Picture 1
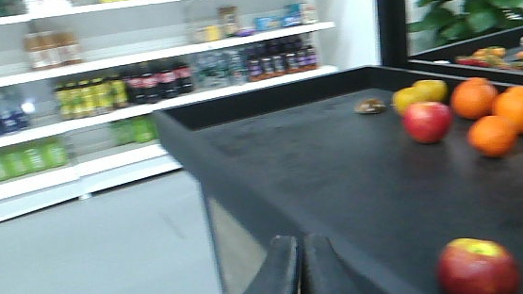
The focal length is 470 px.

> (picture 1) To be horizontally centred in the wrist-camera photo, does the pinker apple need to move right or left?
left
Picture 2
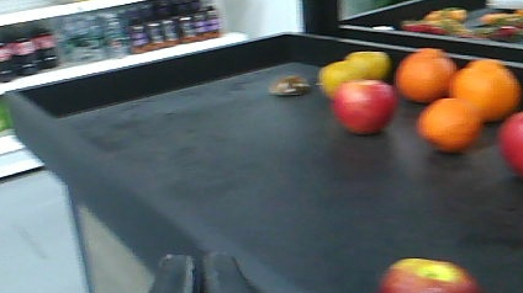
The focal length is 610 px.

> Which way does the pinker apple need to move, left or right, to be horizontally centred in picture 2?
left
